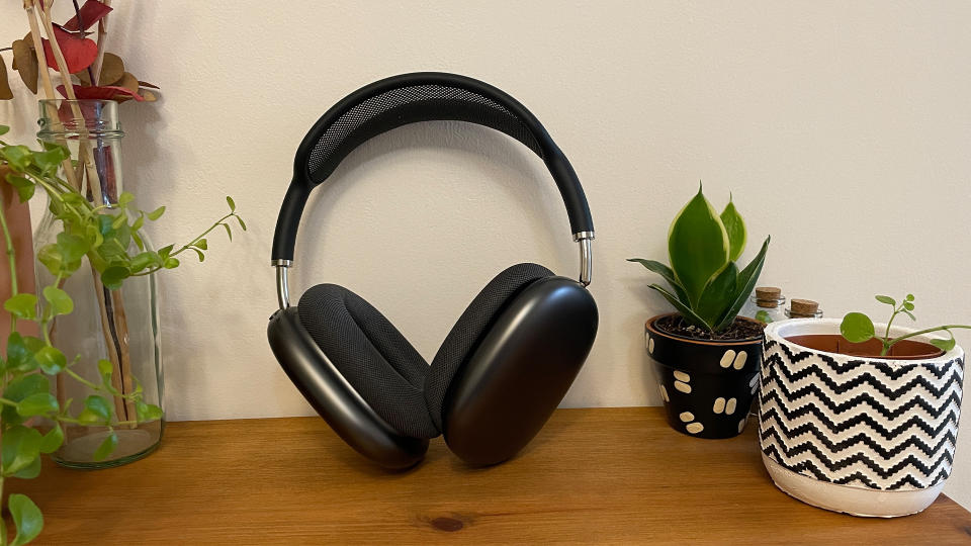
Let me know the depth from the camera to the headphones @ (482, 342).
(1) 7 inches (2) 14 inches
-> (2) 14 inches
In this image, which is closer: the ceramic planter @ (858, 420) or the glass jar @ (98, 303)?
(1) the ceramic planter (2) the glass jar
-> (1) the ceramic planter
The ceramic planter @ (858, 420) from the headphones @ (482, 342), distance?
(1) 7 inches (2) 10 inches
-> (1) 7 inches
